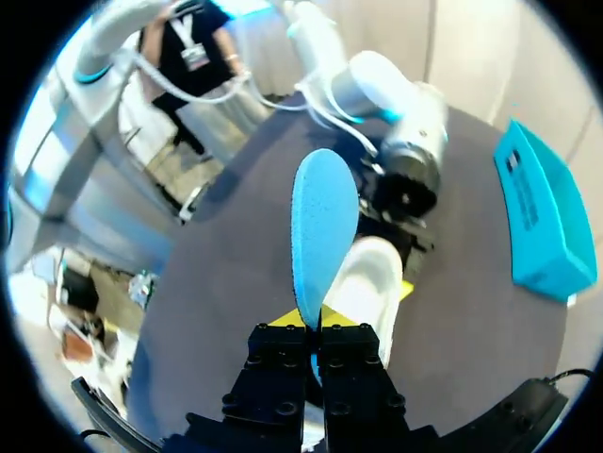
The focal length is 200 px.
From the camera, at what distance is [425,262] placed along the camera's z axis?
0.875 feet

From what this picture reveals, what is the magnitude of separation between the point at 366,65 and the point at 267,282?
35.3cm

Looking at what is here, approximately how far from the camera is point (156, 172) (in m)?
1.77

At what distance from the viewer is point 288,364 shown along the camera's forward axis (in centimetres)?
6.8

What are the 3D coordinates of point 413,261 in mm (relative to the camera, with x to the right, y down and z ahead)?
(124, 37, 226)

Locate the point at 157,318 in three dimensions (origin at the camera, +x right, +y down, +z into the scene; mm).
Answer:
(-295, 162, 261)

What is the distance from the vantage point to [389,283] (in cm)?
16.2

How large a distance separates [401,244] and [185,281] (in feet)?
1.16

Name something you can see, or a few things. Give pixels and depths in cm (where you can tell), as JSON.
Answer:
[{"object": "shoe", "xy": [367, 284], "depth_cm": 16.2}, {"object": "insole", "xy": [322, 222]}]

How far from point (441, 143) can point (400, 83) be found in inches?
4.47

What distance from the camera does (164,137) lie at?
2.02 meters

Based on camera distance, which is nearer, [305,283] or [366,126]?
[305,283]

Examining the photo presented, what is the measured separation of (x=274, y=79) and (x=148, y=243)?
2.10 metres

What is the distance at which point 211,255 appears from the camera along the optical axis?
309 mm

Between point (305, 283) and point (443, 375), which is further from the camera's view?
point (443, 375)

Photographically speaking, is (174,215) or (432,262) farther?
(174,215)

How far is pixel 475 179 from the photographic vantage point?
0.32 metres

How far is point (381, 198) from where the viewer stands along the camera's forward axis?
0.22m
